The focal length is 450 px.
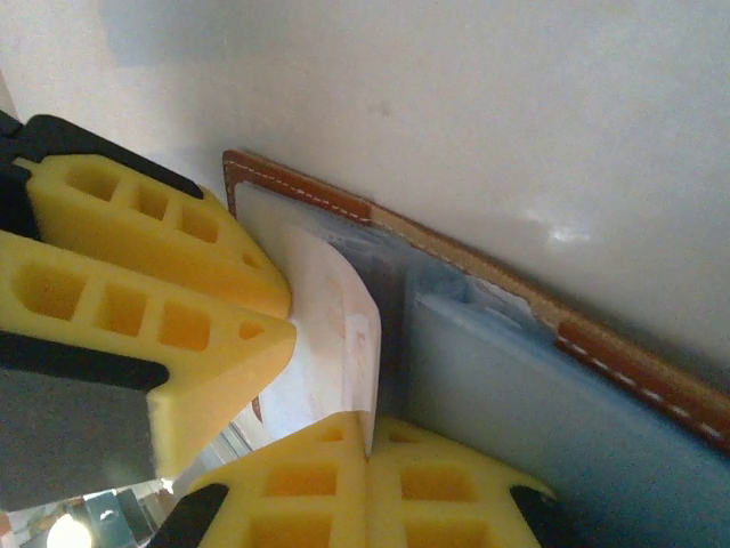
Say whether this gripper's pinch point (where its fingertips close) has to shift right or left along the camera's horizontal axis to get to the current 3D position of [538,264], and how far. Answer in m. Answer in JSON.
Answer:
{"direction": "right", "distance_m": 0.024}

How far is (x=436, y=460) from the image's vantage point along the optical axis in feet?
0.233

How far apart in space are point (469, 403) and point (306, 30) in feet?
0.243

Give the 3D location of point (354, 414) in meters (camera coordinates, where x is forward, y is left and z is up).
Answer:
(0.087, 0.002, -0.027)

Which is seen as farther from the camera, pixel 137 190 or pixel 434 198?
pixel 137 190

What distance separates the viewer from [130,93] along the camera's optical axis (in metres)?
0.178

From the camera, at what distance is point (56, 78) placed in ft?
0.921

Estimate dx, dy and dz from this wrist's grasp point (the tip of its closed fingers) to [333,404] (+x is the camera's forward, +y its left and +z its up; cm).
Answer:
(0.9, 0.8, 0.4)

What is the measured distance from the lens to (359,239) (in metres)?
0.085

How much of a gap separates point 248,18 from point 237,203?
0.045m

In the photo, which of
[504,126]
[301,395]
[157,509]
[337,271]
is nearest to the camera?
[504,126]

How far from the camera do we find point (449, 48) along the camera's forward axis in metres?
0.063

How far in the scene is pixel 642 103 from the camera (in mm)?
48

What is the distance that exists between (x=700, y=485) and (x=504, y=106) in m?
0.051

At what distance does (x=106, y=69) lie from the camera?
0.191 meters

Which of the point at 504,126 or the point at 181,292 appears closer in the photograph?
the point at 504,126

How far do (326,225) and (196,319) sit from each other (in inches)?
1.31

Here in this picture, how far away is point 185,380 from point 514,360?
0.185 feet

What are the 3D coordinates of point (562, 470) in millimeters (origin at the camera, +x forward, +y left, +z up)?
(63, -28, -28)

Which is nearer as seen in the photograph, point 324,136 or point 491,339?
point 491,339

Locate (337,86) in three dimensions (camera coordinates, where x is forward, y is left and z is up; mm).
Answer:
(84, 5, 35)

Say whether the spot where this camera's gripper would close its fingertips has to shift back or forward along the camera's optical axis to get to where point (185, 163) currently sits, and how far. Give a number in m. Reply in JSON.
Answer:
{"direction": "forward", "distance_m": 0.065}

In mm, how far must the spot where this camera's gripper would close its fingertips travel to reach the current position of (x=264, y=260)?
51

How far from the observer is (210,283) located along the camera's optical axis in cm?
10.8

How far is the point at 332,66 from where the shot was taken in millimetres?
83

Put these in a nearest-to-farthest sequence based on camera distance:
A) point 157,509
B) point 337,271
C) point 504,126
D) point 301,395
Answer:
point 504,126, point 337,271, point 301,395, point 157,509

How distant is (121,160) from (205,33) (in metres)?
0.040
